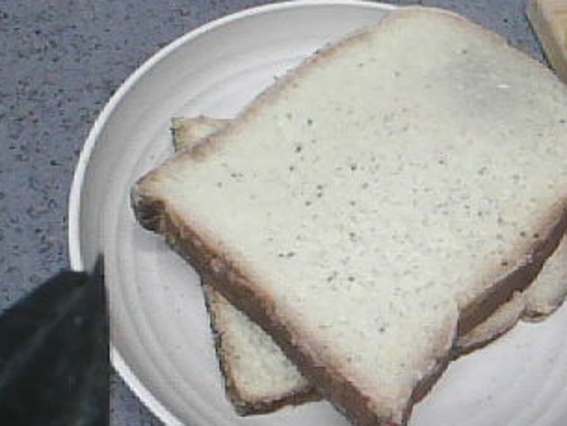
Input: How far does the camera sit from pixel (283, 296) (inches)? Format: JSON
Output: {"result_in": 10.7}
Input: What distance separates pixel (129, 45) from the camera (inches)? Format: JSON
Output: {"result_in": 14.7}
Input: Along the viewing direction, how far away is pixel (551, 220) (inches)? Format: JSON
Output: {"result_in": 11.3}
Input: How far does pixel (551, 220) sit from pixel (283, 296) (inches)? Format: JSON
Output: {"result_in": 3.5}
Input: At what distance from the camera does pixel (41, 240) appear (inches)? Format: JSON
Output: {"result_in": 12.8}
